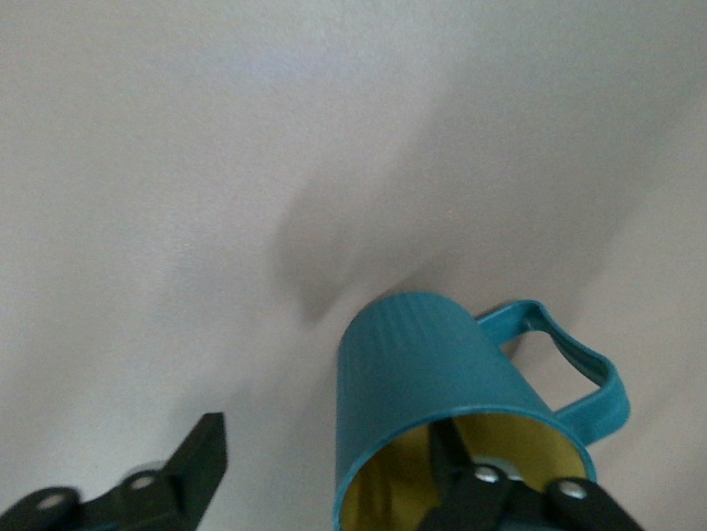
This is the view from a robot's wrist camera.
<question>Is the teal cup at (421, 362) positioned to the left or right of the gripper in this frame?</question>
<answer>That's right.</answer>
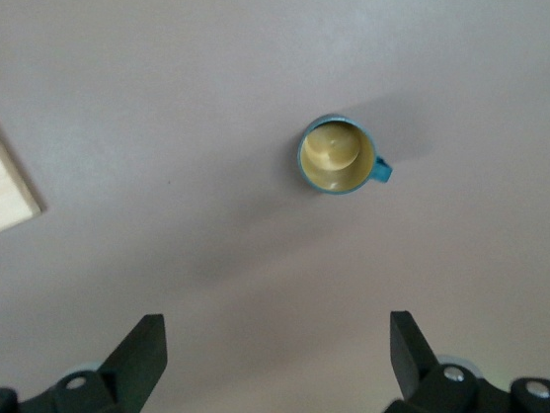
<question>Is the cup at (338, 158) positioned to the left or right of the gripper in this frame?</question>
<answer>That's right.</answer>
